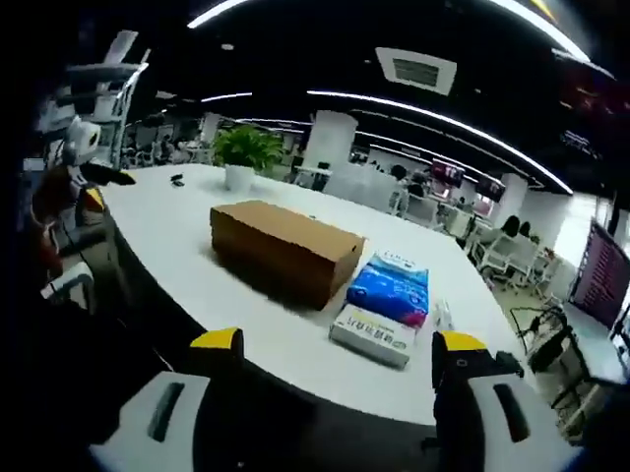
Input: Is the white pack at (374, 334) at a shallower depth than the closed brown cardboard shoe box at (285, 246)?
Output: yes
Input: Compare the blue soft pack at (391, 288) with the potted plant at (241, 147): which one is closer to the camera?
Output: the blue soft pack
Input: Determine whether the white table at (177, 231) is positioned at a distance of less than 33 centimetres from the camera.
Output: no
